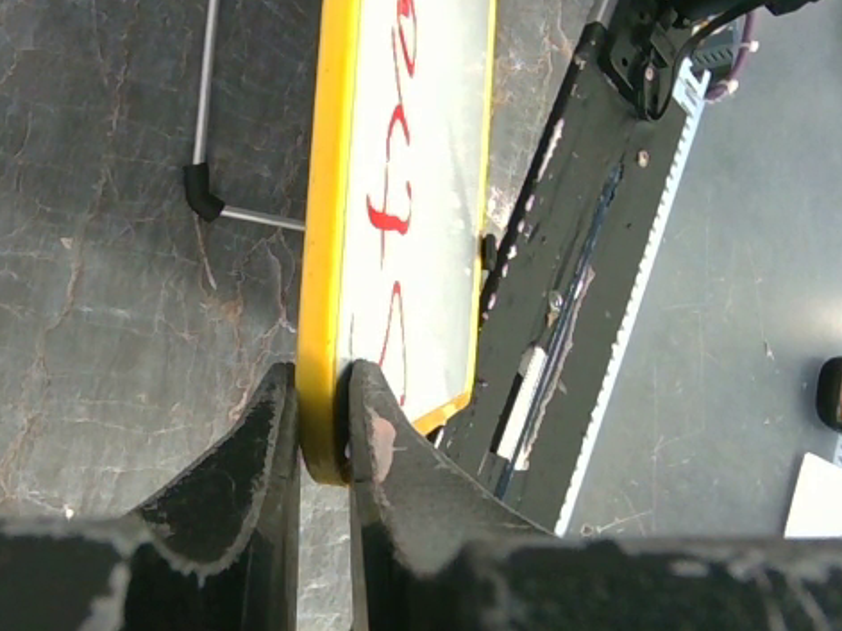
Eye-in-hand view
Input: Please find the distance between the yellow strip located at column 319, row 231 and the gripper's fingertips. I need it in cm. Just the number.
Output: 3.4
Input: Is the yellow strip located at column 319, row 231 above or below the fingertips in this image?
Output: above
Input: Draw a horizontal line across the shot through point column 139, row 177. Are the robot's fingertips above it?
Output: no
